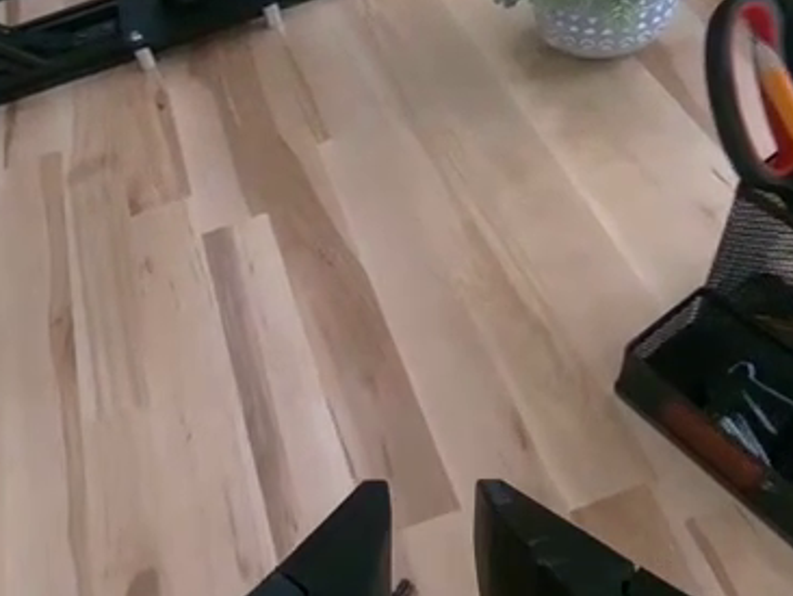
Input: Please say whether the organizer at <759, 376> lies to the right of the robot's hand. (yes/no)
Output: Yes
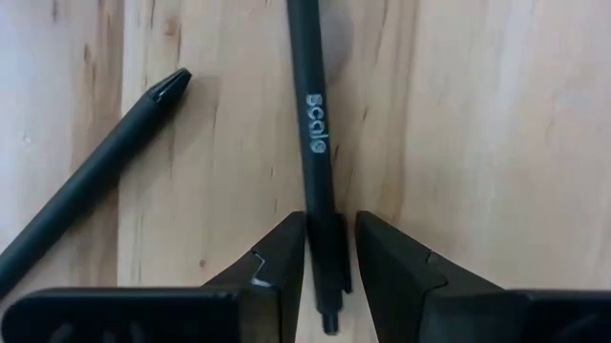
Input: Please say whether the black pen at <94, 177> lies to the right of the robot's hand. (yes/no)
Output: No
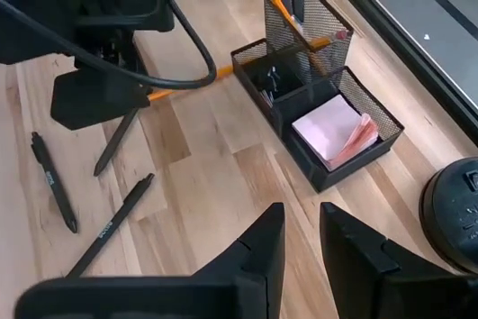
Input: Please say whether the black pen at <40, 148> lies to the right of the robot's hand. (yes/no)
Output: No
